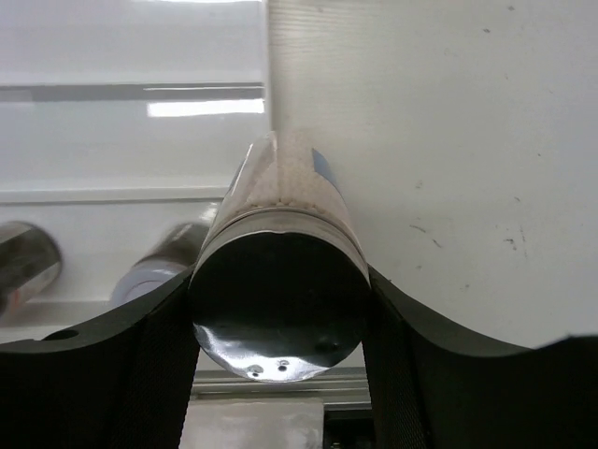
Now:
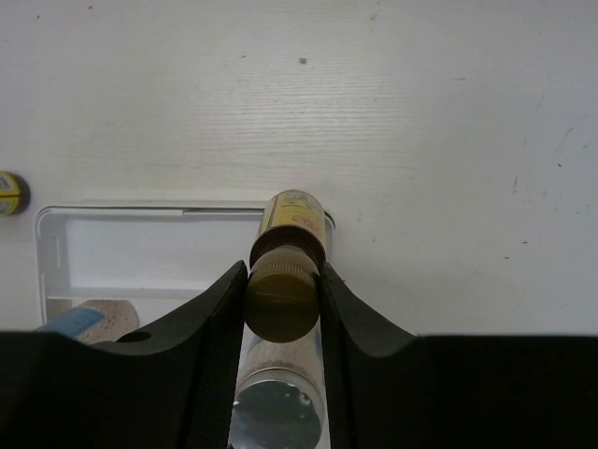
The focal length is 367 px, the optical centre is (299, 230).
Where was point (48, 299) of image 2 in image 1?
out of view
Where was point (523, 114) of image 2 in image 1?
out of view
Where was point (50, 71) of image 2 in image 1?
out of view
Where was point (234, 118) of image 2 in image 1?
out of view
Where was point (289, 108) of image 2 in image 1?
out of view
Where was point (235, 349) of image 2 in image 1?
on the gripper
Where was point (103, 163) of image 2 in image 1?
out of view
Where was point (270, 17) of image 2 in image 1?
out of view
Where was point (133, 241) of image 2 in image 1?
out of view
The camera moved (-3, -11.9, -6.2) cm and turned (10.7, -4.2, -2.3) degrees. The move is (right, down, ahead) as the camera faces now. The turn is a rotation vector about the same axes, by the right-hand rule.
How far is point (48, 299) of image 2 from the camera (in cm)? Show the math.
Same point in image 1: out of view, so can't triangulate
Depth by eye: about 33.6 cm
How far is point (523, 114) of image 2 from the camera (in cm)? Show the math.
Same point in image 1: out of view, so can't triangulate
Depth by eye: about 33.3 cm
